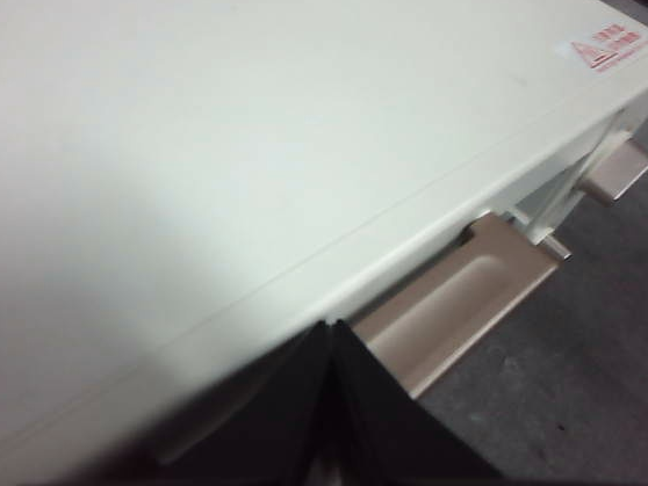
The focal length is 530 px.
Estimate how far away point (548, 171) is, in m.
0.190
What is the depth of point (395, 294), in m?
0.157
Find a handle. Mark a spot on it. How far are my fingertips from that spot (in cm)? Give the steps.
Where the fingertips would meet: at (335, 334), depth ≈ 12.3 cm
Handle: at (461, 295), depth ≈ 14.7 cm
Forward = object depth - fingertip depth = 14.7 - 12.3 = 2.4 cm
Right of the fingertips ≈ 3.5 cm
Down from the fingertips ≈ -0.5 cm
Total distance = √(forward² + right² + down²) = √(2.4² + 3.5² + (-0.5)²) = 4.3 cm
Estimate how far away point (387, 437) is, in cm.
7.3
